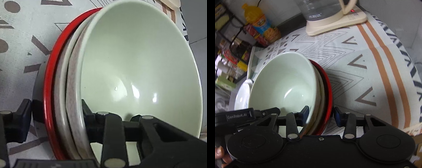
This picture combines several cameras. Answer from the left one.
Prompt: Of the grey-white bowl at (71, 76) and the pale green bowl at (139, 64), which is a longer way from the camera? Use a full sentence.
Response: Seen from the camera, of the grey-white bowl at (71, 76) and the pale green bowl at (139, 64) the further one is the pale green bowl.

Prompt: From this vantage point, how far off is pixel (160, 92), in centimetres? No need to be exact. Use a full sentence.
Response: The z-distance from the camera to pixel (160, 92) is 21 centimetres.

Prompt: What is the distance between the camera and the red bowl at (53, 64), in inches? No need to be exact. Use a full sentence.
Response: The estimated depth of the red bowl at (53, 64) from the camera is 5 inches.

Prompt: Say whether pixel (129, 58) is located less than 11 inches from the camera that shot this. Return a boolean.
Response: True

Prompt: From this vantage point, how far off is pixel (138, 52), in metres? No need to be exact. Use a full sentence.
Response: Pixel (138, 52) lies at roughly 0.21 metres from the camera.

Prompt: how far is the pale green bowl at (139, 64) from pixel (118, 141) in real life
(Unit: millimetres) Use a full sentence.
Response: The direct distance between pixel (118, 141) and the pale green bowl at (139, 64) works out to 142 millimetres.

